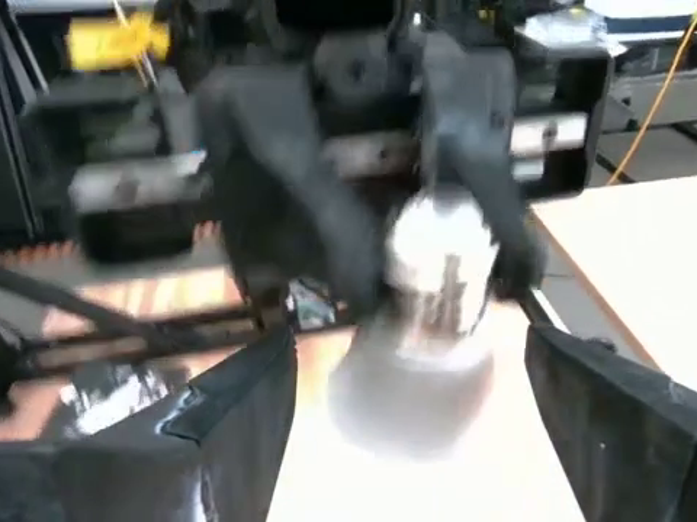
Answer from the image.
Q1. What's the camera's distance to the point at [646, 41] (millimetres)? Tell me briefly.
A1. The depth of the point at [646, 41] is 1890 millimetres.

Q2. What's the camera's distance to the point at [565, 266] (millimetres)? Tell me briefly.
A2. The depth of the point at [565, 266] is 820 millimetres.

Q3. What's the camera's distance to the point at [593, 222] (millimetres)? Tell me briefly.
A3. The depth of the point at [593, 222] is 885 millimetres.

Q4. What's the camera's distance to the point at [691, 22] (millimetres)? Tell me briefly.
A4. The depth of the point at [691, 22] is 1855 millimetres.

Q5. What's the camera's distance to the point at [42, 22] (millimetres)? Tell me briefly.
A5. The depth of the point at [42, 22] is 2464 millimetres.

